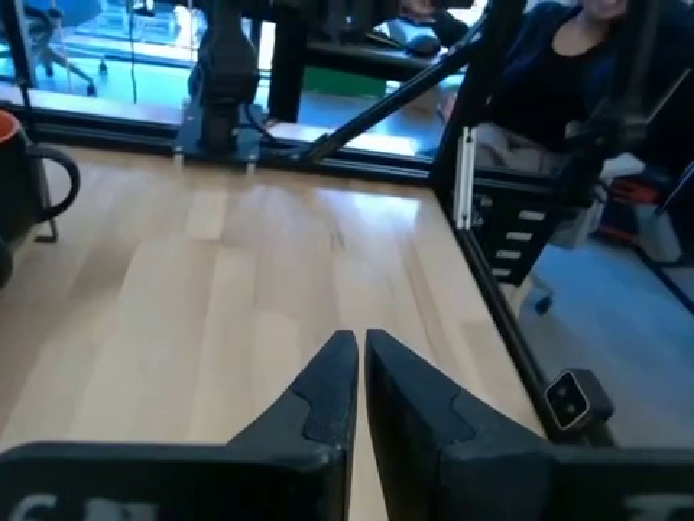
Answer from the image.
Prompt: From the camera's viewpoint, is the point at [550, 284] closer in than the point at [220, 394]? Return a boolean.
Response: False

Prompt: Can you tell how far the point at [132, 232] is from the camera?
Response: Around 551 millimetres

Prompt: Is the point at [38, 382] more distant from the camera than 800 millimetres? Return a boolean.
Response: False

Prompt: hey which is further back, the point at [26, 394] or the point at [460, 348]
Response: The point at [460, 348]

